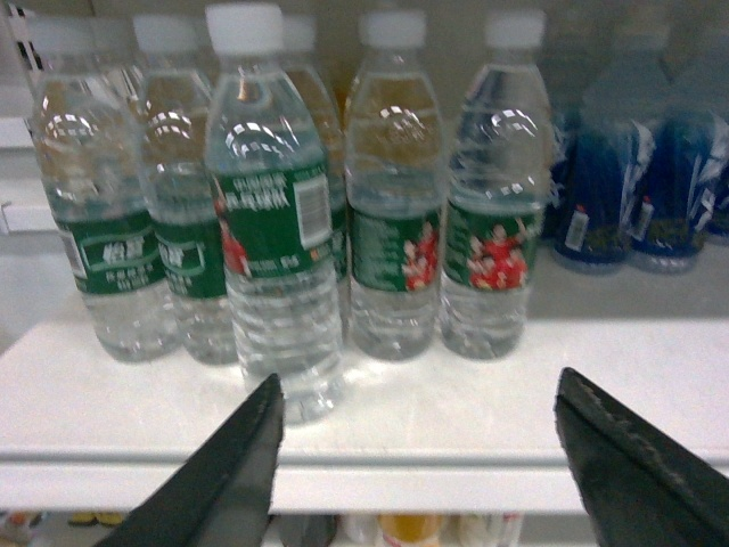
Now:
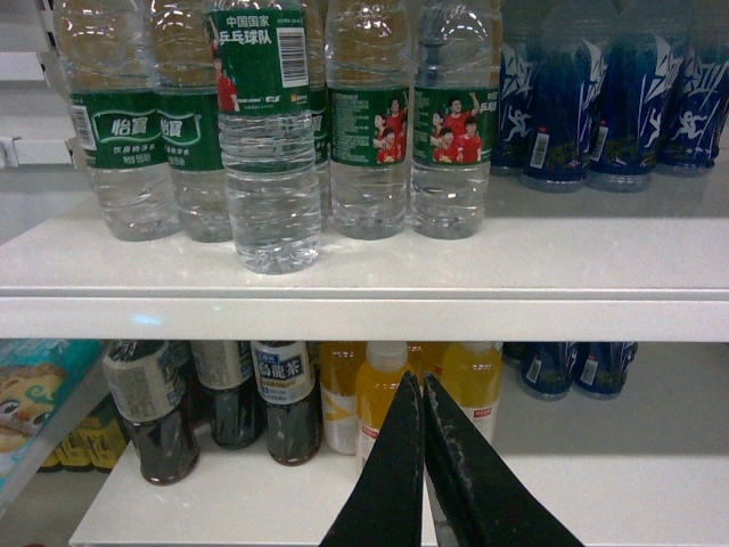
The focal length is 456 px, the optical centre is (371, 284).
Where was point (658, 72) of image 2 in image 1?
[714, 152]
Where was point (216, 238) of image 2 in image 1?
[224, 360]
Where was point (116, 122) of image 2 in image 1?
[108, 247]
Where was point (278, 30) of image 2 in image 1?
[296, 187]
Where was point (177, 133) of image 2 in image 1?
[177, 261]
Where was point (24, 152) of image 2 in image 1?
[14, 218]
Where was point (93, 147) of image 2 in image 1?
[83, 274]
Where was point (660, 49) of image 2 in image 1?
[717, 129]
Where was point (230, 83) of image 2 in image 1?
[239, 245]
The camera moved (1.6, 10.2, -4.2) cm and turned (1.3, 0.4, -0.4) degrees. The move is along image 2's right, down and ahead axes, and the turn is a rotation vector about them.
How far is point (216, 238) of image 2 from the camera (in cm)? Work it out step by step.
Match in image 1: (224, 360)
Lens distortion: small
Without the rotation = (224, 360) rotated by (-1.3, -0.4, 0.4) degrees = (219, 370)
Parallax in y = 370 - 238 = 132 px
Pixels from centre = 370 - 284 = 86 px
Depth = (focal length * move down - pixels from centre * move ahead) / parallax = (456 * 10.2 - 86 * (-4.2)) / 132 = (4651.2 - (-361.2)) / 132 = 5012.4 / 132 = 38.0 cm
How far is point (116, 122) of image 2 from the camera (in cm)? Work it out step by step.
Match in image 1: (108, 247)
Lens distortion: small
Without the rotation = (108, 247) rotated by (-1.3, -0.4, 0.4) degrees = (104, 255)
Parallax in y = 255 - 122 = 133 px
Pixels from centre = 255 - 284 = -29 px
Depth = (focal length * move down - pixels from centre * move ahead) / parallax = (456 * 10.2 - (-29) * (-4.2)) / 133 = (4651.2 - 121.8) / 133 = 4529.4 / 133 = 34.1 cm
